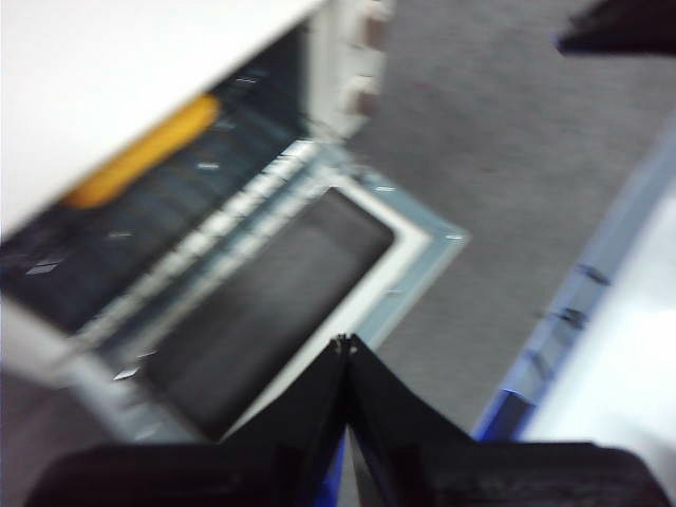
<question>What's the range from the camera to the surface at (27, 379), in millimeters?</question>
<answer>399 mm</answer>
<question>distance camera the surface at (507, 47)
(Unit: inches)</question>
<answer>23.0 in</answer>
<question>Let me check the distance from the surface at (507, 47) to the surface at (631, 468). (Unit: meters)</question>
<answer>0.621 m</answer>
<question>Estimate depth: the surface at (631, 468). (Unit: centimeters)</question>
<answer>5.3 cm</answer>
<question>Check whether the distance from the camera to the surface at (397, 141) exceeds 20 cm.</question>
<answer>Yes</answer>
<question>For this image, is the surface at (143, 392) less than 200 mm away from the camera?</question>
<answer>No</answer>
